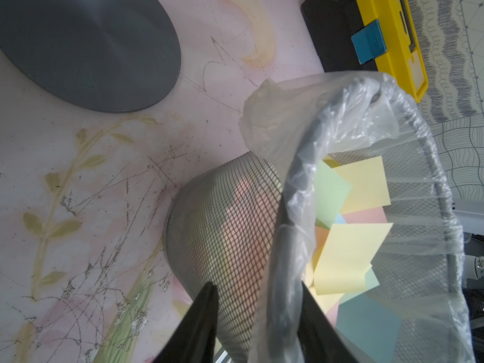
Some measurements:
[request] What about the yellow sticky note seen at 363,173, within 100 millimetres of the jaw tips? (yes/no)
[reply] no
